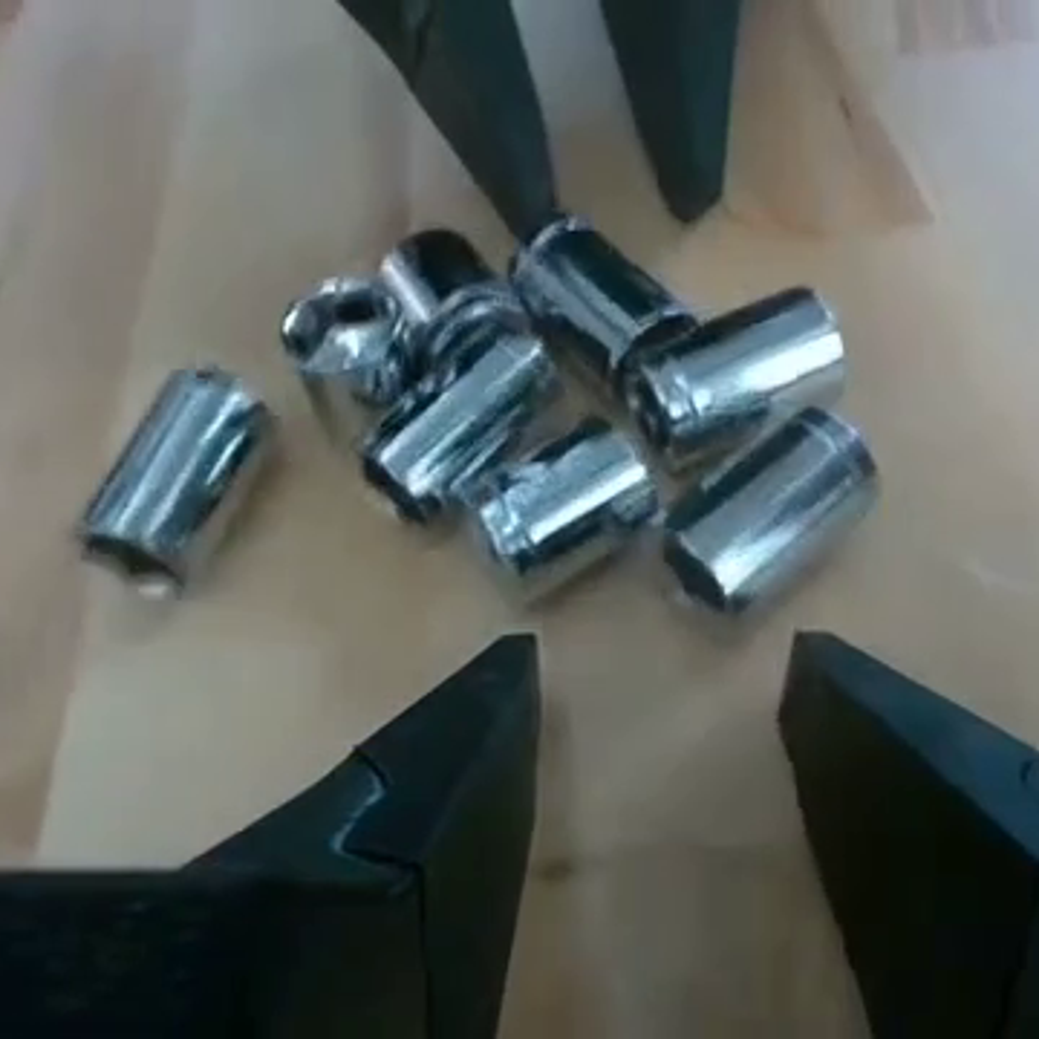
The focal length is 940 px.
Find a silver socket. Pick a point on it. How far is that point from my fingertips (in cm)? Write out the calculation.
Where the fingertips would meet: at (698, 671), depth ≈ 10.9 cm
Silver socket: at (171, 492), depth ≈ 11.3 cm
Forward = object depth - fingertip depth = 11.3 - 10.9 = 0.4 cm
Right of the fingertips ≈ -6.3 cm
Down from the fingertips ≈ -2.1 cm
Distance = √(forward² + right² + down²) = √(0.4² + (-6.3)² + (-2.1)²) = 6.7 cm
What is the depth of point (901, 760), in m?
0.076
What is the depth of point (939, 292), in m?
0.139
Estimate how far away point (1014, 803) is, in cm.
6.6
